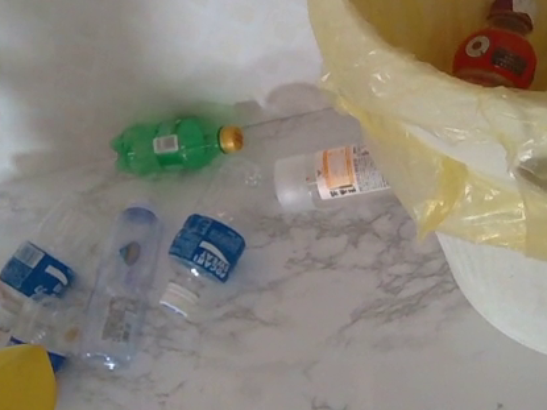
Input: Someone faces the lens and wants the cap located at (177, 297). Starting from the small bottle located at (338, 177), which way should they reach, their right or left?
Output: right
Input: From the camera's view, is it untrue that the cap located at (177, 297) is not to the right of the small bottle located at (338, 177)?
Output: no
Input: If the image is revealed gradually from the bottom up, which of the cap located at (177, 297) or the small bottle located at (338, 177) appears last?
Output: the small bottle
